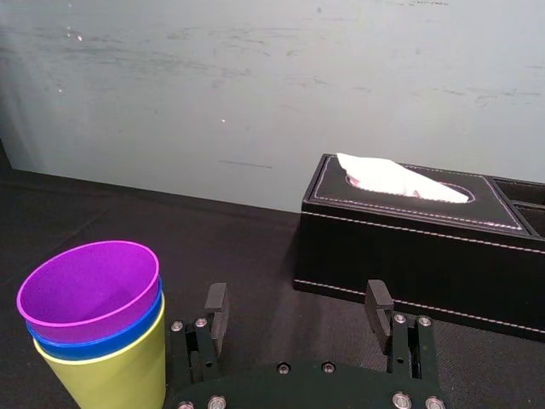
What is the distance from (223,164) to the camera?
0.735 m

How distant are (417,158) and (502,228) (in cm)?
40.6

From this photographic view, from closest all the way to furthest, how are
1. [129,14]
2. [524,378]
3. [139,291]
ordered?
[139,291], [524,378], [129,14]

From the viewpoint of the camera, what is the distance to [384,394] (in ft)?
0.367

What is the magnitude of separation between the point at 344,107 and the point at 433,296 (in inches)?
16.71

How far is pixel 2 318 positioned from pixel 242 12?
0.565 meters

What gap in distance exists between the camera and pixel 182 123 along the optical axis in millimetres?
717

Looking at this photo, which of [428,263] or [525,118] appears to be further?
[525,118]

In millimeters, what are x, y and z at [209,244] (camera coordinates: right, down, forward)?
(-74, 39, 377)

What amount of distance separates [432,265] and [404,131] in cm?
40.3

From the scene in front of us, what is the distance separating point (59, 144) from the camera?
830 millimetres

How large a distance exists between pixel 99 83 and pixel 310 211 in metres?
0.671

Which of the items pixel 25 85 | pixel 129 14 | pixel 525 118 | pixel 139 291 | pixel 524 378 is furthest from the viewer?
pixel 25 85

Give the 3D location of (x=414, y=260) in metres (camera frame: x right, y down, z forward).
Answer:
(0.112, 0.041, 0.271)

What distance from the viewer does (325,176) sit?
0.320 m

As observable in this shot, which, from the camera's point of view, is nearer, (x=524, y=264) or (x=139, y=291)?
(x=139, y=291)

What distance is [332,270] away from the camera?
0.298 meters

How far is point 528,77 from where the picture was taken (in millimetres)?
522

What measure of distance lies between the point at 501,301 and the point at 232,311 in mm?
222

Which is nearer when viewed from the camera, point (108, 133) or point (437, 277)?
point (437, 277)

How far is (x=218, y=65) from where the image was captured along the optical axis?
0.642m

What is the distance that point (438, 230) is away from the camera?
9.97 inches

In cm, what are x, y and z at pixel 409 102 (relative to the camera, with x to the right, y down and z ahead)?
(23.3, -18.8, 58.4)
